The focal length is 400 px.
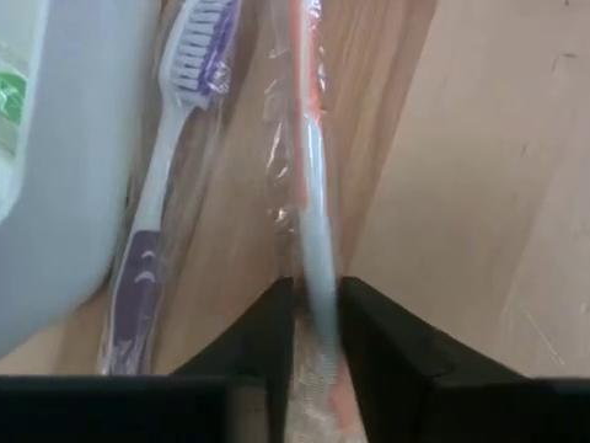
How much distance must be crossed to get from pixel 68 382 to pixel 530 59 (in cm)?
11.8

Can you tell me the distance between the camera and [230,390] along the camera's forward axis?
1.32 inches

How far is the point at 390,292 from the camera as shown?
0.349 feet

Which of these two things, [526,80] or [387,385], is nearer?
[387,385]

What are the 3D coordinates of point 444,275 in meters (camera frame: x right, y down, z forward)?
(0.039, 0.014, 0.106)

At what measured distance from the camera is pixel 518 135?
0.338 ft

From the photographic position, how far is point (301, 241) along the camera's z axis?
105mm

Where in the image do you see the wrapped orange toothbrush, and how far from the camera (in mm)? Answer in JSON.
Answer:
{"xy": [309, 234], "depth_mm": 105}

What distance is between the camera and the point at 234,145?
0.109 meters

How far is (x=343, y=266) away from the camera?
0.106 m

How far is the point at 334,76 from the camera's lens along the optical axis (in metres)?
0.103

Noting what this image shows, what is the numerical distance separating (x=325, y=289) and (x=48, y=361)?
0.083 m

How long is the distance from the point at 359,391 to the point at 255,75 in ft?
0.274

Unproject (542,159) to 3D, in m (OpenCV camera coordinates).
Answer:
(0.064, -0.016, 0.103)

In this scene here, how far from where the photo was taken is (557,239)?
0.344ft

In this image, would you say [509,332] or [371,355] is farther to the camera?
[509,332]

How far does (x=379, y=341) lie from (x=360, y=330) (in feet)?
0.034
